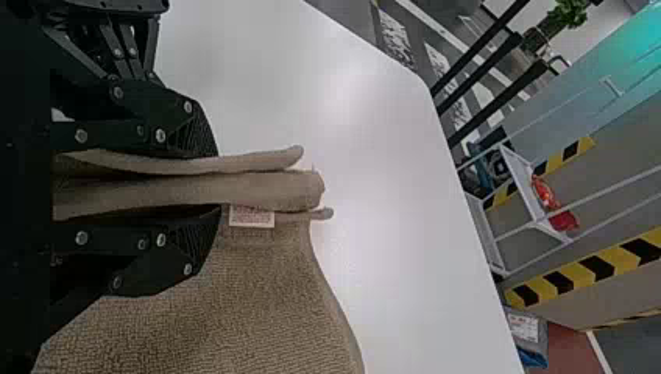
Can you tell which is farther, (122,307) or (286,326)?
(286,326)

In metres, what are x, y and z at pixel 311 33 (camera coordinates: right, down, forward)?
(-0.038, -0.239, 0.529)

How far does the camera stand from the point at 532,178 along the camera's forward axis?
1.796 metres

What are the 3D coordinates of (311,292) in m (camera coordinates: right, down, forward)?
(-0.018, 0.079, 0.252)

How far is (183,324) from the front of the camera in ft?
0.662

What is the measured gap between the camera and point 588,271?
1.634 m

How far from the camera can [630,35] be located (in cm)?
185.7

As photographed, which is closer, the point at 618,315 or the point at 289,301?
the point at 289,301

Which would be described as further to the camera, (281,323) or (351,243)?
(351,243)

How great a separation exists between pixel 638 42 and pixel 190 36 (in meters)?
2.359

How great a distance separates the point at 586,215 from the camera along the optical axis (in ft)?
5.590

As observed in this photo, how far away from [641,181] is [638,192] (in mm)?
57

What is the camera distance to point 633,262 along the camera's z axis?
1.510 metres

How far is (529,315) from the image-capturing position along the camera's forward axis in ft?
5.515

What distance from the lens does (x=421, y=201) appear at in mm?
435

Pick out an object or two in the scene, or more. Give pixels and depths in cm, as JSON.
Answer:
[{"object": "towel", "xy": [226, 310], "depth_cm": 21.8}]

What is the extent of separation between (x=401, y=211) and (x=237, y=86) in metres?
0.232

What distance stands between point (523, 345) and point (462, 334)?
1.624 m
